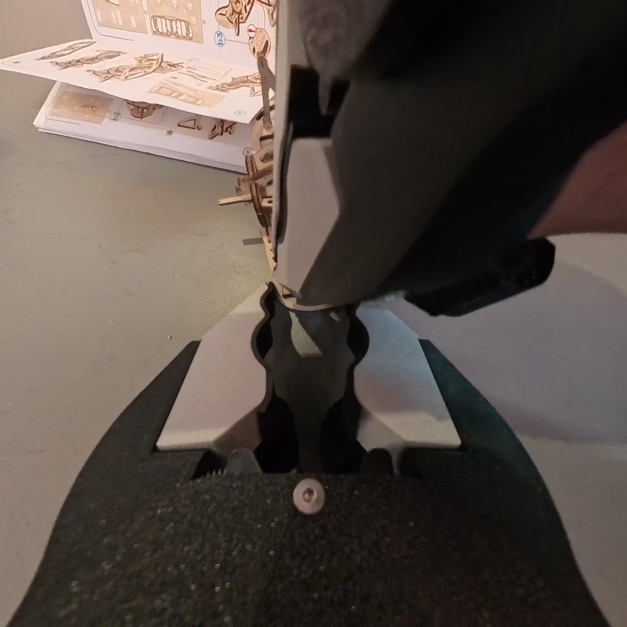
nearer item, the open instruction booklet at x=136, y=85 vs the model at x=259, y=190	The model.
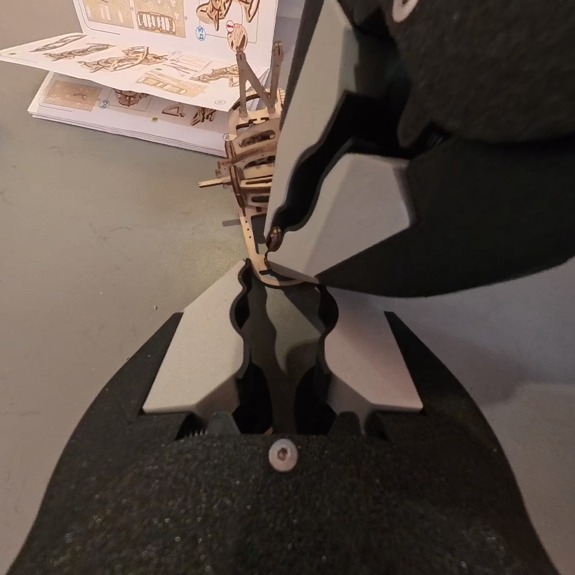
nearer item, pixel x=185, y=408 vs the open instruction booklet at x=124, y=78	Pixel x=185, y=408.
